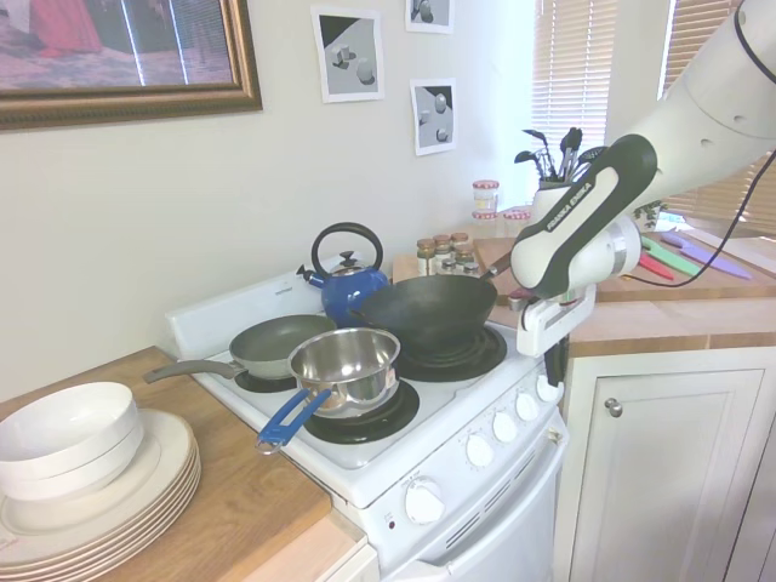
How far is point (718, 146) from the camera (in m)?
0.44
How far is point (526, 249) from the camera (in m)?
0.62
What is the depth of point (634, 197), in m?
0.49
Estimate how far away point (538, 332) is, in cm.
73.1
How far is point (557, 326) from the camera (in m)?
0.77
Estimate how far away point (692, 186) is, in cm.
48.1
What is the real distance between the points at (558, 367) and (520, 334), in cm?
13.0
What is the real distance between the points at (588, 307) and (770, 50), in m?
0.51
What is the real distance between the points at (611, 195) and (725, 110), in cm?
11.8
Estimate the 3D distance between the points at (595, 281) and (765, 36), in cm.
32.6
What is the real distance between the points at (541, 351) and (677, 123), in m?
0.39
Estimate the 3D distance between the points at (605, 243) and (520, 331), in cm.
19.2
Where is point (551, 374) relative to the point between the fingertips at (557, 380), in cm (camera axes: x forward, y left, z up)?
-0.9, 1.4, 1.2
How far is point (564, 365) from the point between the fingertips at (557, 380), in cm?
3.3
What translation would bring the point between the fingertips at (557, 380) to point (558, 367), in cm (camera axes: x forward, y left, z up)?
-2.9, 0.8, 2.6
